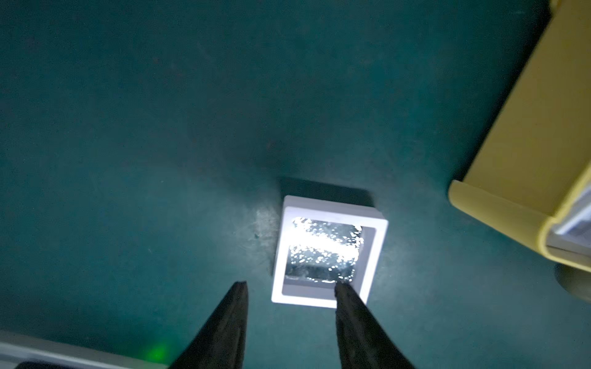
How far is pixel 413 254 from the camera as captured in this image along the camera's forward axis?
16.2cm

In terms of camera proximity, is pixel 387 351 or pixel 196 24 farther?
pixel 196 24

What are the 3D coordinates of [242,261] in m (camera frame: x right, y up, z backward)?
(-0.039, -0.058, -0.158)

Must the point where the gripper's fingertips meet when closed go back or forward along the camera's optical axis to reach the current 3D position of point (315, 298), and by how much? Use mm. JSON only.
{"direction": "forward", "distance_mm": 51}

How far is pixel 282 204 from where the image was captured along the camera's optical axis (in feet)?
0.488

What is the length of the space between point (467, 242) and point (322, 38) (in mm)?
177

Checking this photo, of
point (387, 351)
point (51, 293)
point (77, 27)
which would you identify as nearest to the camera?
point (387, 351)

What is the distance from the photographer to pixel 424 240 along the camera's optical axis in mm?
160

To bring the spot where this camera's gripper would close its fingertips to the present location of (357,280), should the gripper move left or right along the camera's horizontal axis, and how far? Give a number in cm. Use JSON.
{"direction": "right", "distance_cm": 4.7}

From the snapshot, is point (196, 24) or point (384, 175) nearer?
point (196, 24)

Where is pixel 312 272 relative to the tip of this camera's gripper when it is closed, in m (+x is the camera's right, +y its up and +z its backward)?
(0.015, -0.016, -0.062)

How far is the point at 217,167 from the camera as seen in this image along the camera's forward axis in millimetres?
141

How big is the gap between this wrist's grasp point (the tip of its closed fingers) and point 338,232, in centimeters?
6.5

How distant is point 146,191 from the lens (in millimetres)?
143

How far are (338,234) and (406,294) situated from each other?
8.2 cm

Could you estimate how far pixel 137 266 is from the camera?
0.156 m

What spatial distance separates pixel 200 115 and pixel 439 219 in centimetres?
18.4

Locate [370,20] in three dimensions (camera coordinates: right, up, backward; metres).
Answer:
(0.047, 0.090, -0.125)

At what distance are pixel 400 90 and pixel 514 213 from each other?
0.089m

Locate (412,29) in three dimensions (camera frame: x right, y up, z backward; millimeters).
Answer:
(73, 86, -126)

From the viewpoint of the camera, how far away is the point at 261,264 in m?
0.159

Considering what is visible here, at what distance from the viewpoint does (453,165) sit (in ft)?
0.481

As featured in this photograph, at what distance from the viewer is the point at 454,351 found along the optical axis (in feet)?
0.610

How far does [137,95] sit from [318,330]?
212 millimetres

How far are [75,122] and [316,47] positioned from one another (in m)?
0.159

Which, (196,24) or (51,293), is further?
(51,293)

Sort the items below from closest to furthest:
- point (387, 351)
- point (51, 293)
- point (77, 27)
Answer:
point (387, 351) → point (77, 27) → point (51, 293)
